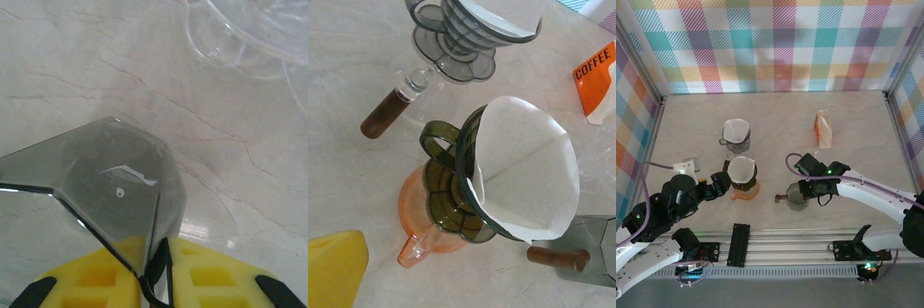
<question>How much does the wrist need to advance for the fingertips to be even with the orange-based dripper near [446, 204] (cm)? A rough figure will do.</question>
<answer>Roughly 12 cm.</answer>
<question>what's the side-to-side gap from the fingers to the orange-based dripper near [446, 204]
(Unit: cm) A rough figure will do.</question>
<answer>My estimate is 5 cm left.</answer>
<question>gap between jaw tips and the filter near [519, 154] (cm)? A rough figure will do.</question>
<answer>15 cm.</answer>
